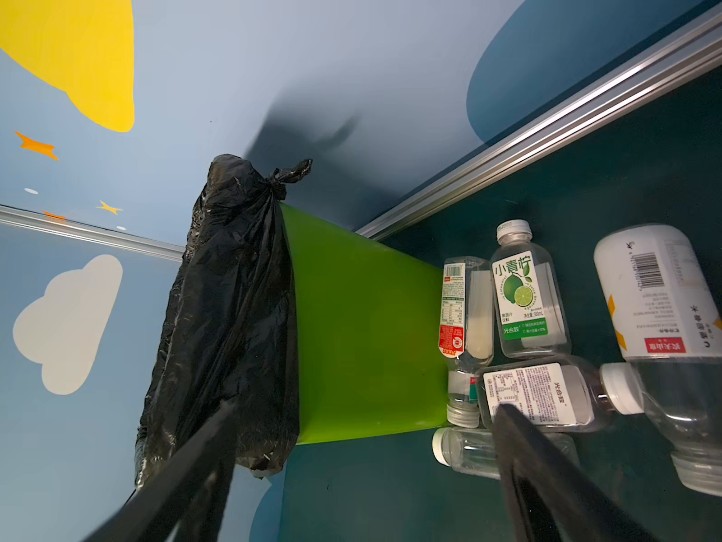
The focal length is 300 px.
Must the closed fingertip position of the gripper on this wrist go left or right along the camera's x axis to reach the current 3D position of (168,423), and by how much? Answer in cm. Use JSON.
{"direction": "left", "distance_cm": 13.8}

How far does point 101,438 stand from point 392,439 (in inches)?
26.74

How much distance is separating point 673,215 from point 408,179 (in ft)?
1.058

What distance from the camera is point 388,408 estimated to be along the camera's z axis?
369mm

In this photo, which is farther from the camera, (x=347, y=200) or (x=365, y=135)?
(x=347, y=200)

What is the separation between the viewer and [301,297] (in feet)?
1.098

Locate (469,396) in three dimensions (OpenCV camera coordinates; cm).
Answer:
(13.8, 14.7, 39.9)

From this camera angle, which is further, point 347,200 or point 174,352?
point 347,200

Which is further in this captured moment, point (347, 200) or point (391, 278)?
point (347, 200)

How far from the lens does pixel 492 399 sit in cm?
37.0

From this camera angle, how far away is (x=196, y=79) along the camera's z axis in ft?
1.113

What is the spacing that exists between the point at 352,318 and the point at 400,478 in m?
0.317

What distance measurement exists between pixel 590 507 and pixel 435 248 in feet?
1.669

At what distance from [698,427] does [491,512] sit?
0.251m

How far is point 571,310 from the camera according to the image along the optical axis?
35.5 cm

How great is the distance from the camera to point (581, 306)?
0.348 m

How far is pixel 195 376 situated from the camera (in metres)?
0.242

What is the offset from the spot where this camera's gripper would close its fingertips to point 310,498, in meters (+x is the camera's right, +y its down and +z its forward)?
(-0.116, 0.451, 0.651)

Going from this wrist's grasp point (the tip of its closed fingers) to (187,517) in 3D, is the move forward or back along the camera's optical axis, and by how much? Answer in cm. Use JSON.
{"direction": "back", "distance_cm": 1.7}

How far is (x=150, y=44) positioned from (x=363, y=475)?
2.278 ft

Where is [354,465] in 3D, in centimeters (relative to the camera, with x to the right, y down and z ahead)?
(-1.3, 36.0, 63.3)

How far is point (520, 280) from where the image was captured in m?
0.369

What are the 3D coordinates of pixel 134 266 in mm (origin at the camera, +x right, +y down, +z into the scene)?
(-609, -13, 813)

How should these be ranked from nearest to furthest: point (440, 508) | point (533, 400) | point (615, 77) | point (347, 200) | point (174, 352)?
point (174, 352) < point (615, 77) < point (533, 400) < point (440, 508) < point (347, 200)

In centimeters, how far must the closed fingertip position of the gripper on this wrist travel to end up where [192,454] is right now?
4.4

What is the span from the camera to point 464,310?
0.403 m

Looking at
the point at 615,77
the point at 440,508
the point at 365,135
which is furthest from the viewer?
the point at 440,508
